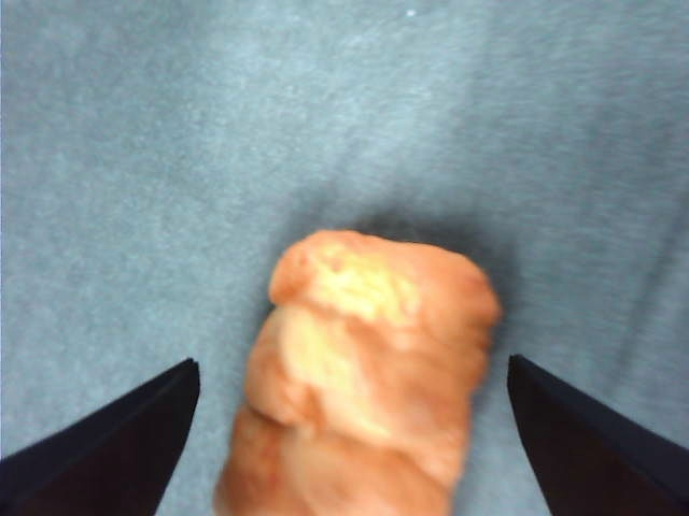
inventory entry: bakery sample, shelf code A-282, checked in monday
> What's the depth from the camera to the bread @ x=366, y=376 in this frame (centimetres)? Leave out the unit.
10.3
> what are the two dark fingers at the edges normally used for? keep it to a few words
gripping and picking things up
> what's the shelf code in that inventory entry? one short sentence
the shelf code is A-282.
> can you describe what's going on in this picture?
a lumpy golden-orange item that looks like a bread roll or pastry is lying on a plain blue-grey surface. two dark gripper fingers reach in from the lower left and lower right, one on either side of it. the picture is a bit blurry.
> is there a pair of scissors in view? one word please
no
